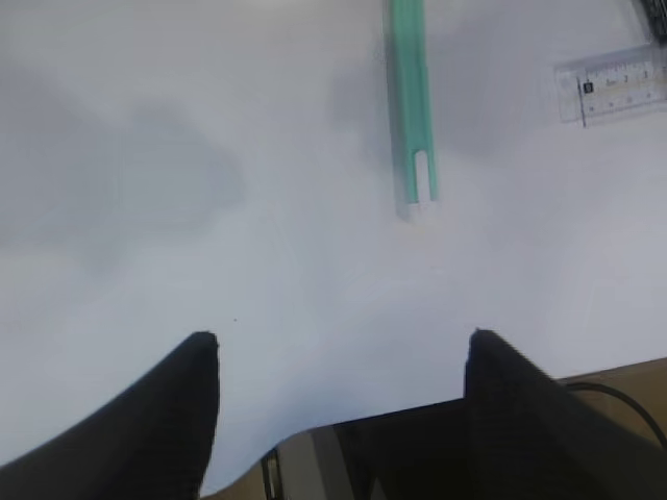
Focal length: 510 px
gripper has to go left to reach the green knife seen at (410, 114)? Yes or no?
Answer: No.
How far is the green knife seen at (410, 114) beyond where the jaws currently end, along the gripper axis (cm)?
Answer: 15.2
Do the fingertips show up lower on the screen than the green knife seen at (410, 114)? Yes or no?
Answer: Yes.
